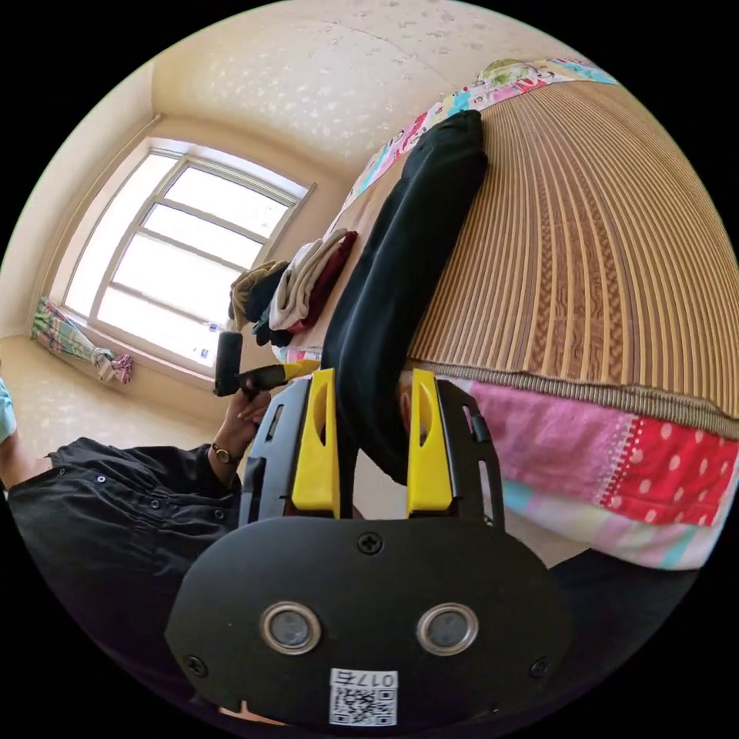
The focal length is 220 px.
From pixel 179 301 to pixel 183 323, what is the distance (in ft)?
0.652

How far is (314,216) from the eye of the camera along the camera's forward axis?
1.548 m

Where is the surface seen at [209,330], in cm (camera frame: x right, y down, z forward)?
(-131.7, -39.3, 149.4)

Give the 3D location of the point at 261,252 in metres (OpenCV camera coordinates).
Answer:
(-0.926, -1.084, 1.561)

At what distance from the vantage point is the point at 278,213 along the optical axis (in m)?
1.576

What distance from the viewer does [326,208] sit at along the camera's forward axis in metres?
1.560

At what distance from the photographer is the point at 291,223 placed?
148.6 centimetres

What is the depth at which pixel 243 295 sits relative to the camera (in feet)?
2.616

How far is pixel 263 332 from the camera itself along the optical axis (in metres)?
0.875

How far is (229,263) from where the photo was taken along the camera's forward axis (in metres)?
1.463

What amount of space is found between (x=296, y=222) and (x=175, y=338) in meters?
1.406

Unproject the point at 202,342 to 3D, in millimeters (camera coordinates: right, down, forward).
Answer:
(-1380, -290, 1476)

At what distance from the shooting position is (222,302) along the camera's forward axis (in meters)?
1.519

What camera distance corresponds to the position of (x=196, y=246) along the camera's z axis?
130.0 centimetres
